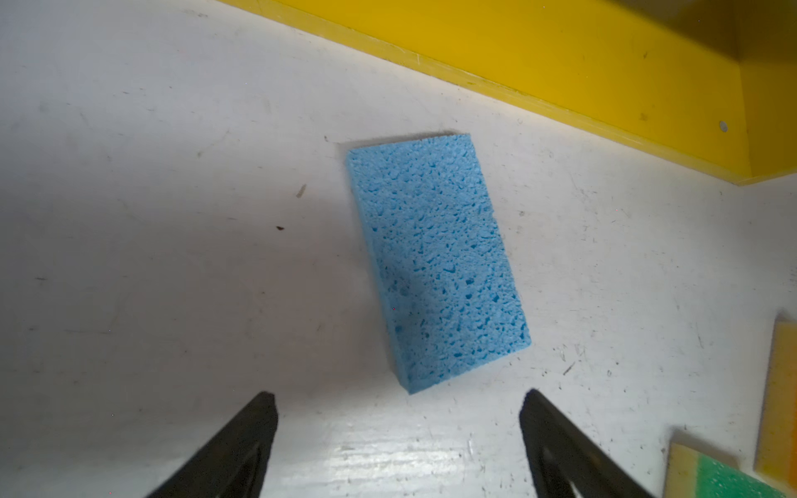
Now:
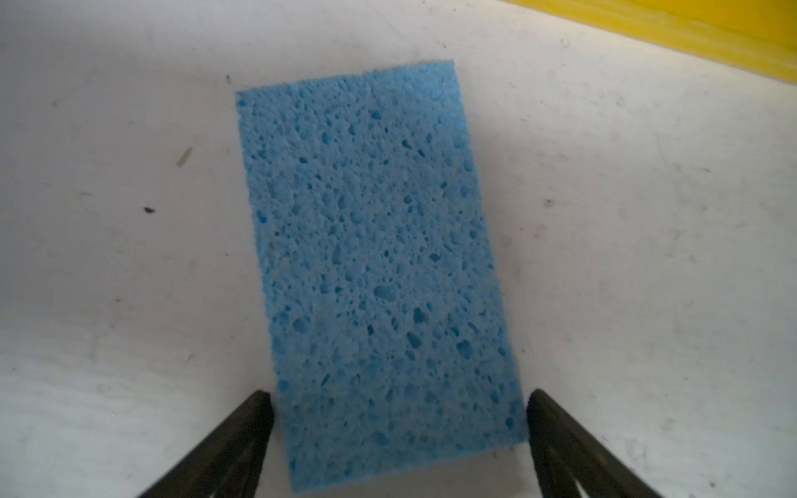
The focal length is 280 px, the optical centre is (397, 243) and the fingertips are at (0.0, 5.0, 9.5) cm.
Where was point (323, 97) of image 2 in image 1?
[401, 154]
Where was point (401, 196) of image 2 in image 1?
[451, 211]
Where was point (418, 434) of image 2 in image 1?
[476, 348]
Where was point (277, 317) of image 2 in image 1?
[390, 288]
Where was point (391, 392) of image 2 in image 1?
[459, 326]
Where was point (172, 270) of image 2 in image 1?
[301, 268]
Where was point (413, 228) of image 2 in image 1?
[460, 230]
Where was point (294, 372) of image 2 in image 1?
[404, 320]
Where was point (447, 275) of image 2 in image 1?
[481, 256]
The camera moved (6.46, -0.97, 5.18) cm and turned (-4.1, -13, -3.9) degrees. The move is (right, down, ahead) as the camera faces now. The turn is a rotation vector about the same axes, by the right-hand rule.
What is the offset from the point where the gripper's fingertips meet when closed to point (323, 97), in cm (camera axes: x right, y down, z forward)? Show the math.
Same point in image 1: (401, 154)
Lens distortion: small
Corrected for the turn = (401, 154) rotated by (4.1, 13, 3.9) degrees = (474, 131)
Disparity in x = 474 − 323 = 151 px
Pixels from centre = 474 − 397 = 77 px
Depth = (focal length × move right − pixels from centre × move ahead) ÷ disparity = (280 × 6.46 − 77 × 5.18) ÷ 151 = (1808.8 − 398.86) ÷ 151 = 1409.94 ÷ 151 = 9.3 cm
Right of the camera ≈ -2.4 cm
Down from the camera ≈ -4.6 cm
Offset = (right, down, depth) − fingertips = (-2.4, -4.6, 9.3) − (0.0, 5.0, 9.5) = (-2.4, -9.6, -0.2) cm
Between the fingers? no
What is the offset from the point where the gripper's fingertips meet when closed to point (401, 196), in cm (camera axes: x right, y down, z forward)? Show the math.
Same point in image 1: (451, 211)
Lens distortion: small
Corrected for the turn = (451, 211) rotated by (4.1, 13, 3.9) degrees = (525, 194)
Disparity in x = 525 − 401 = 124 px
Pixels from centre = 525 − 397 = 128 px
Depth = (focal length × move right − pixels from centre × move ahead) ÷ disparity = (280 × 6.46 − 128 × 5.18) ÷ 124 = (1808.8 − 663.04) ÷ 124 = 1145.76 ÷ 124 = 9.2 cm
Right of the camera = (x − centre x) × depth ÷ focal length = (401 − 397) × 9.2 ÷ 280 = 0.1 cm
Down from the camera = (y − centre y) × depth ÷ focal length = (196 − 243) × 9.2 ÷ 280 = -1.5 cm
Offset = (right, down, depth) − fingertips = (0.1, -1.5, 9.2) − (0.0, 5.0, 9.5) = (0.1, -6.5, -0.3) cm
Between the fingers? no
